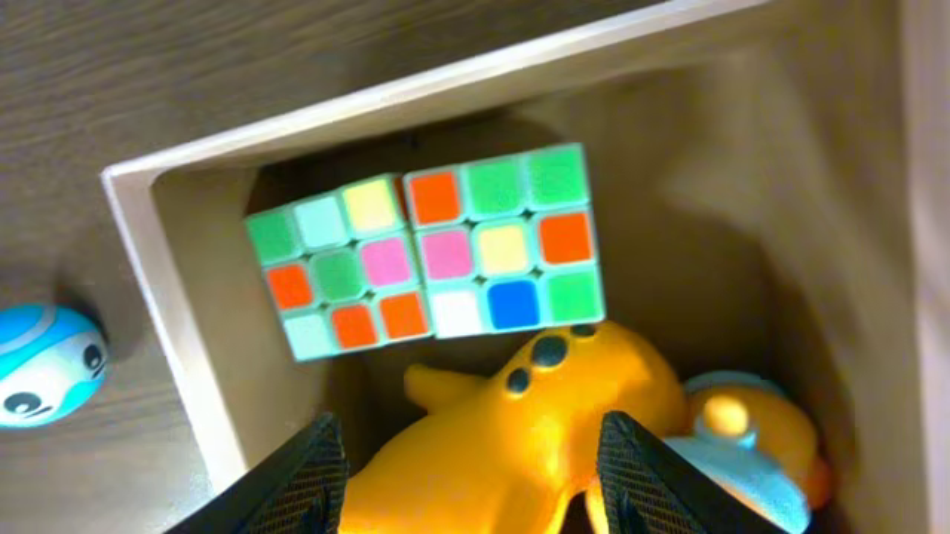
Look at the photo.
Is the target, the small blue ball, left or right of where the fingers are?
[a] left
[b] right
[a]
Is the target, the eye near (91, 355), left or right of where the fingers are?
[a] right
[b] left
[b]
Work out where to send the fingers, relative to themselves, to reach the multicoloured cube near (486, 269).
Right by 0 in, up by 0 in and forward by 3 in.
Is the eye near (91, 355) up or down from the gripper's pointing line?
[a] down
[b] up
[a]
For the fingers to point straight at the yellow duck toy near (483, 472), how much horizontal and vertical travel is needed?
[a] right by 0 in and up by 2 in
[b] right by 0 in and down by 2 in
[b]
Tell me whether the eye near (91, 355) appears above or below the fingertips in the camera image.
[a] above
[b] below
[a]
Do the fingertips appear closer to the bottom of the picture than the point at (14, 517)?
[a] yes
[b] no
[b]
